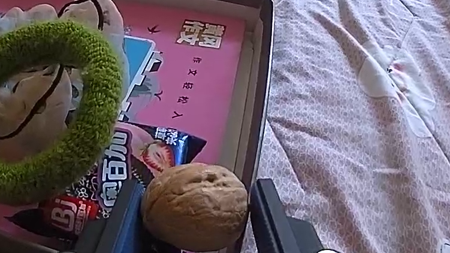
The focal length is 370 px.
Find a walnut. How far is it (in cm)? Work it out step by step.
Position in the image: (196, 205)
Endpoints: (190, 251), (198, 163)
Span in the image = √((198 − 190)² + (251 − 163)²) = 88 px
True span ≈ 2.7 cm
Distance from the camera = focal length × true span / span in the image = 370 × 2.7 / 88 = 11.4 cm
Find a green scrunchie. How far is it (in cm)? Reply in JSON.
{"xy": [36, 178], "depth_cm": 11.0}
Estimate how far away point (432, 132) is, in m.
0.21
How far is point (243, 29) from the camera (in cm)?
26.8
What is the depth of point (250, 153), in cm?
15.5
